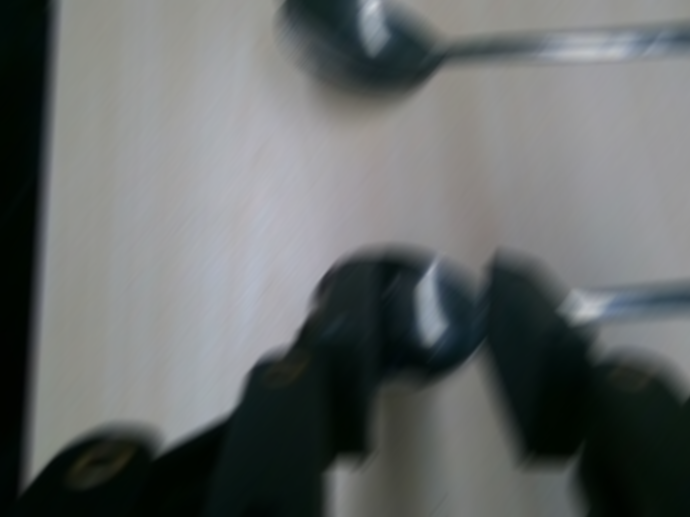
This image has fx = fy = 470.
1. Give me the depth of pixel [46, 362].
5.5 inches
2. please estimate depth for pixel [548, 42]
6.0 inches
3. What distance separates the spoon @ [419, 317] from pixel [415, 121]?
2.7 inches
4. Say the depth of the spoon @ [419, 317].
4.5 inches
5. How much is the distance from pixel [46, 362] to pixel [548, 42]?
7.3 inches
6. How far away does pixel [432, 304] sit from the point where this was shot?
4.5 inches
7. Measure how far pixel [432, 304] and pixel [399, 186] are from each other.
1.8 inches
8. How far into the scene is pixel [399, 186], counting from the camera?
5.7 inches
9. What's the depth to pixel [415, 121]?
5.9 inches
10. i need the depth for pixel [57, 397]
5.4 inches
